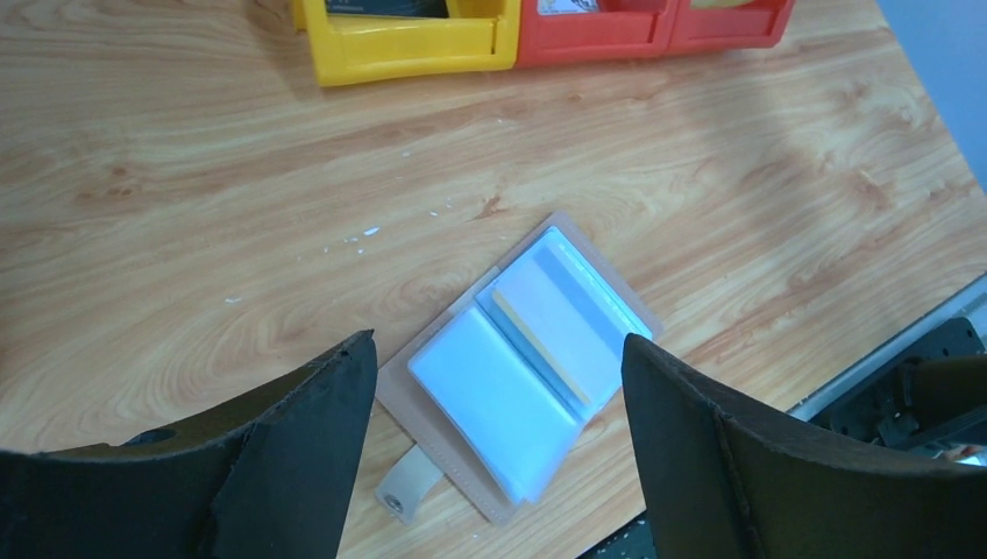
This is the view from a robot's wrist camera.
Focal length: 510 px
How deep is the yellow plastic bin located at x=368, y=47 relative to the fingertips, in the gripper's pointing direction? Tell me briefly. About 7.3 inches.
Work out how far left or right the card holder located at x=495, y=387 is from the claw. Reply in plain English. 0.1 inches left to line up with the card holder located at x=495, y=387.
Does the yellow plastic bin sit on the left-hand side of the gripper in this picture? Yep.
Along the gripper's forward direction, how far do the fingertips have left to the card holder located at x=495, y=387? Tell me briefly. Roughly 1.7 inches ahead of the tips.
